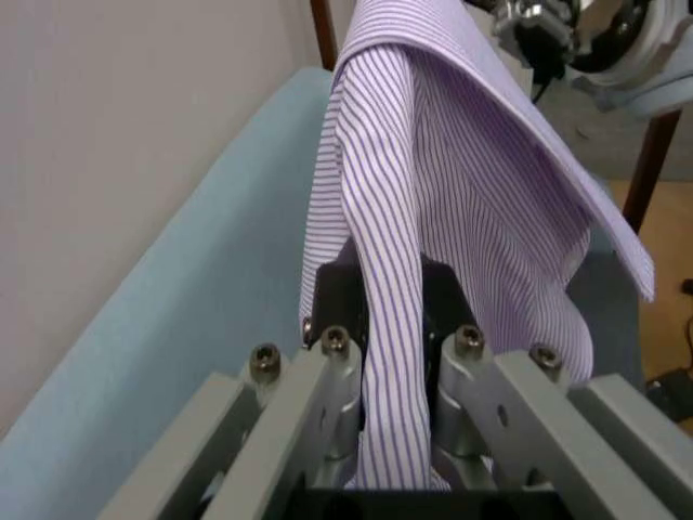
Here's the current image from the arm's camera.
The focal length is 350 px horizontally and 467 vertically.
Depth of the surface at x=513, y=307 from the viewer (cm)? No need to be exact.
I'd estimate 18 cm.
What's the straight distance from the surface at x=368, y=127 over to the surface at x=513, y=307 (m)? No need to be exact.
Close to 0.11 m.
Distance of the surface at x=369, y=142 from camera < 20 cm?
yes
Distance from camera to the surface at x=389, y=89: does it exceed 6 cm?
yes
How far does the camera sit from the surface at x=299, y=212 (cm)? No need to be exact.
Its depth is about 77 cm.
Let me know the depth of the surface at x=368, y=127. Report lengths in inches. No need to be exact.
Its depth is about 5 in.
